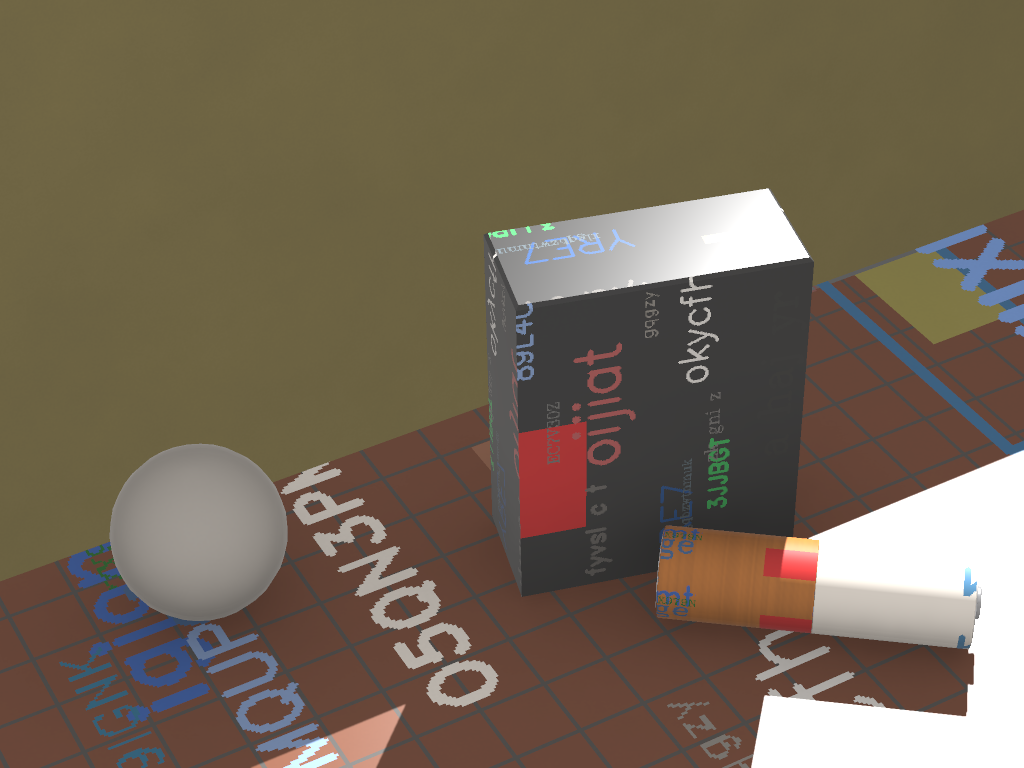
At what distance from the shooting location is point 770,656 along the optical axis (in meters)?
0.527

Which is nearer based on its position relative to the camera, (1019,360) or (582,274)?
(582,274)

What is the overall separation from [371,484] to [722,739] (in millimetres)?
116

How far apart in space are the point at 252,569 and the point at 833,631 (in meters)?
0.129

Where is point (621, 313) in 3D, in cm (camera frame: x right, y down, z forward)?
(2.3, -1.5, 49.8)

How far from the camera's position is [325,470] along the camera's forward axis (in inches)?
22.81

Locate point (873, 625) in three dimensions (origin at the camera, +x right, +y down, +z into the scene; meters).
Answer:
(0.080, 0.053, 0.519)

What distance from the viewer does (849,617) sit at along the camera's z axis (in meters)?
0.519

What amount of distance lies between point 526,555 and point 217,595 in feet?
0.230

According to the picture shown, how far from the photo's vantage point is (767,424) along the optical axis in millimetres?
528

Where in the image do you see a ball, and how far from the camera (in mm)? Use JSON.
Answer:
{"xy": [198, 532], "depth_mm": 513}

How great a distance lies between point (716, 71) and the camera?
0.817 meters

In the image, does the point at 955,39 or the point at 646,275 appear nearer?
the point at 646,275

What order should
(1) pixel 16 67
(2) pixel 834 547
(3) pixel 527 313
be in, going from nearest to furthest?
(3) pixel 527 313 → (2) pixel 834 547 → (1) pixel 16 67

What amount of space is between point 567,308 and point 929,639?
4.37 inches

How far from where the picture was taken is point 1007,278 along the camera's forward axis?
2.087 ft

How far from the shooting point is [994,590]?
1.779 ft

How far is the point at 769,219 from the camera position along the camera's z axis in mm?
514
